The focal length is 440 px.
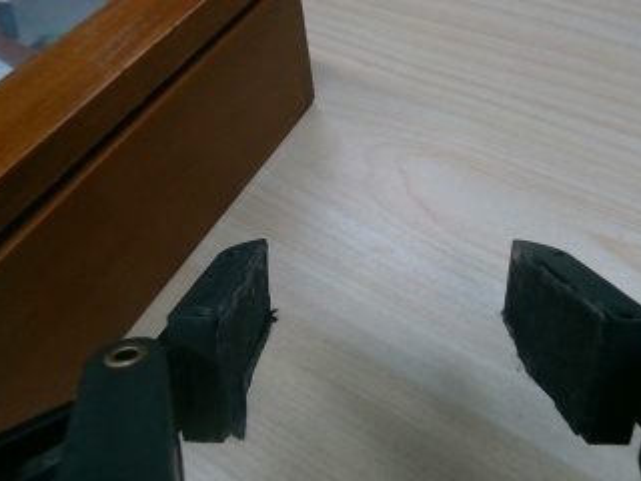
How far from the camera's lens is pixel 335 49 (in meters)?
0.19

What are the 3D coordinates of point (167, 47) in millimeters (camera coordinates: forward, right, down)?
(107, -37, -47)

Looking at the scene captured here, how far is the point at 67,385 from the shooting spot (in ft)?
0.37

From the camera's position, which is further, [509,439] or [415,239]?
[415,239]

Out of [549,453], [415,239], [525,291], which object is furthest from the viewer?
[415,239]

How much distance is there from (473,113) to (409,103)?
2.6cm

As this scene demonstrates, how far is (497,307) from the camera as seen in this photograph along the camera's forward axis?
12.9 cm

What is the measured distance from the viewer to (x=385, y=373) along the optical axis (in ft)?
0.40

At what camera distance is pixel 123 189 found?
11.3 centimetres

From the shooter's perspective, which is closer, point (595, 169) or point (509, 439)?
point (509, 439)

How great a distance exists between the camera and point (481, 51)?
0.605 ft

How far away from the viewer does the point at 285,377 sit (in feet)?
0.41

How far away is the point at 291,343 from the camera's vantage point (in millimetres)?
131

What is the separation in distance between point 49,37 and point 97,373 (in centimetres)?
11.0

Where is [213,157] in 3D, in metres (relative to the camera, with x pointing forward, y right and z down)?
(0.138, -0.033, -0.026)

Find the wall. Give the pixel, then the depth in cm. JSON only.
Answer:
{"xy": [115, 189], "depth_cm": 11.1}

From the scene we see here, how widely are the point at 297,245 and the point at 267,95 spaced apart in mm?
52
